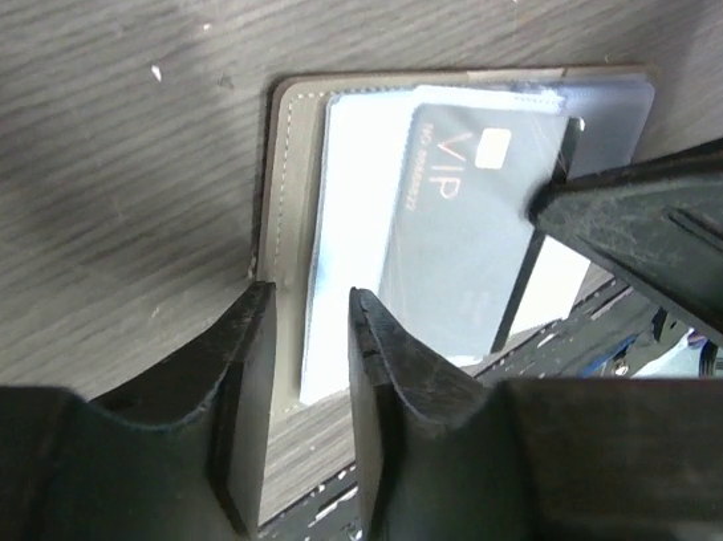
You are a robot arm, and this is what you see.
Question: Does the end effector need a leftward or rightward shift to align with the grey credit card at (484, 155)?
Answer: right

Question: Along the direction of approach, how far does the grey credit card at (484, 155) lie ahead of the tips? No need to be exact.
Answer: 4 cm

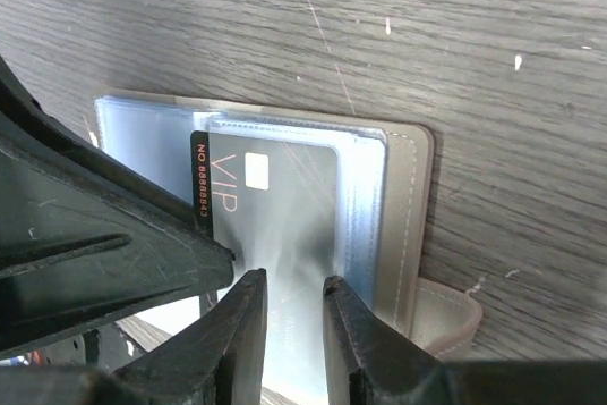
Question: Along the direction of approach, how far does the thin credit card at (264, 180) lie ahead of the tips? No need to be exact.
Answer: 3 cm

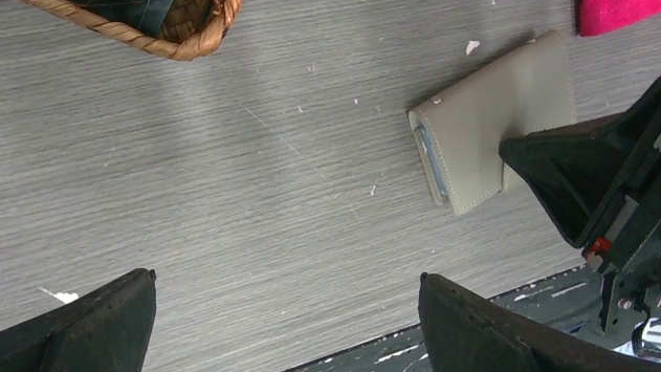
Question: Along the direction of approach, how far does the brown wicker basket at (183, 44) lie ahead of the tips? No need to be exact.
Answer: 6 cm

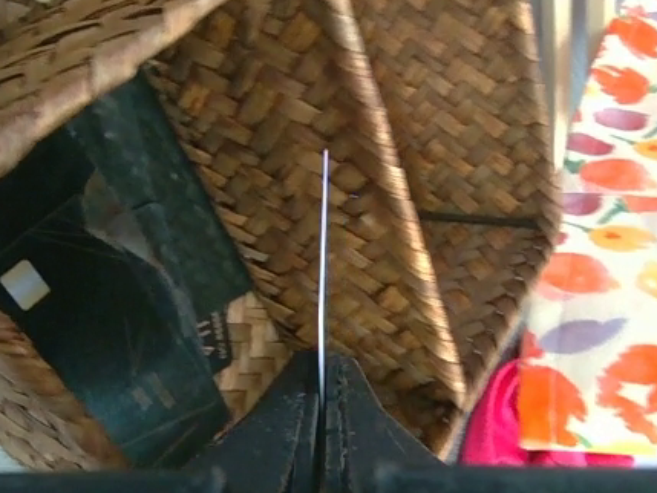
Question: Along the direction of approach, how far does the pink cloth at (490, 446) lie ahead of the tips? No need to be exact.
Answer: 11 cm

